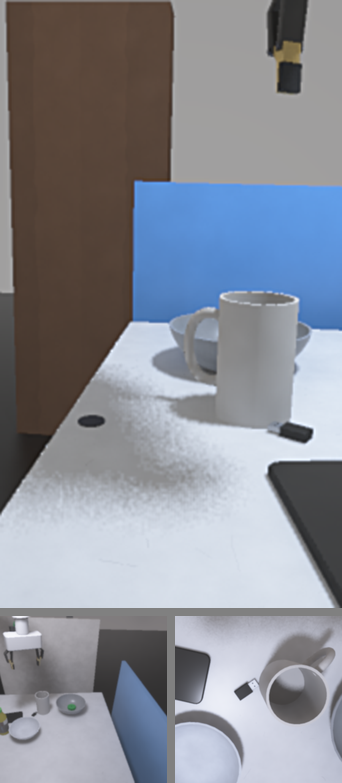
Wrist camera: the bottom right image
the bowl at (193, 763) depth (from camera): 429 millimetres.
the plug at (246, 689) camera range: 407 millimetres.
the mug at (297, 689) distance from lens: 418 millimetres.
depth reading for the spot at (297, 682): 416 millimetres.
